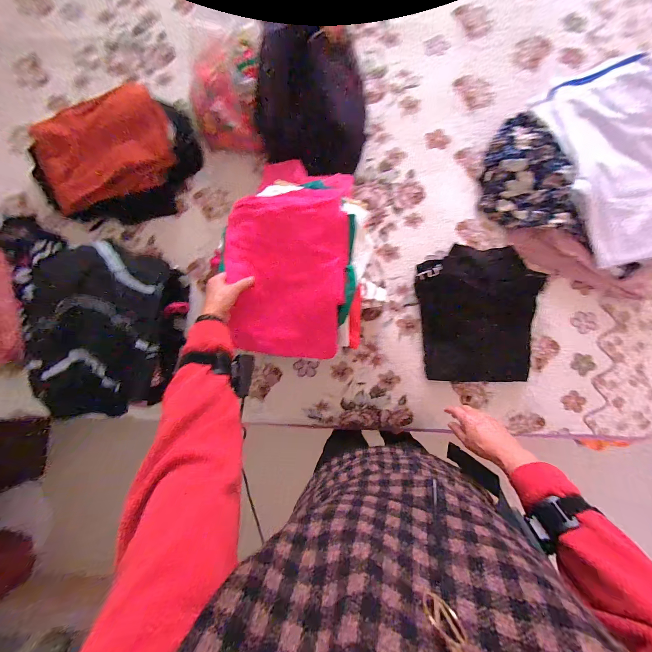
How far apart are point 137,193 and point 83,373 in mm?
431

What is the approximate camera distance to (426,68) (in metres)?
0.704

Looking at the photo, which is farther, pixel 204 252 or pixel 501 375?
pixel 204 252

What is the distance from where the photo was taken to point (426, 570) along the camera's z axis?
21.0 cm

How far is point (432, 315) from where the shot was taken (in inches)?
25.68

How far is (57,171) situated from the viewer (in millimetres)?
610

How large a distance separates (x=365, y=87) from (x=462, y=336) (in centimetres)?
66.4

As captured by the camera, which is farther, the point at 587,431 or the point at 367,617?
the point at 587,431

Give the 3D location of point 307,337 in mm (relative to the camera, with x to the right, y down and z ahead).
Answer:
(-35, 22, 519)

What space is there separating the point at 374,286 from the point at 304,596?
55.3cm

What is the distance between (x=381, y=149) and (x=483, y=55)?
34.6 centimetres

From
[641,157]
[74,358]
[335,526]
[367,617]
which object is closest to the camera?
[367,617]

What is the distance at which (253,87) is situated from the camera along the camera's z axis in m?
0.614

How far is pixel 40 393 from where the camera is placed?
554 millimetres

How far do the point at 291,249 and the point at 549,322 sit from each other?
0.620 meters

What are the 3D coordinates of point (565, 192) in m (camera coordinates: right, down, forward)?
(0.528, -0.294, 0.609)

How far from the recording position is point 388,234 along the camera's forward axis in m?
0.687

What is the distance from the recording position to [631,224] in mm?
601

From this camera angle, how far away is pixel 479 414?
1.586 feet

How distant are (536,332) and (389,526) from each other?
0.618 meters

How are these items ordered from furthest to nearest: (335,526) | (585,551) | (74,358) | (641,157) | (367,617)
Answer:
(641,157)
(74,358)
(585,551)
(335,526)
(367,617)

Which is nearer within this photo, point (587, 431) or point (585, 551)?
point (585, 551)

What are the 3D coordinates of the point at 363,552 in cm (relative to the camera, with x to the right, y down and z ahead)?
(2.8, 16.9, 20.6)
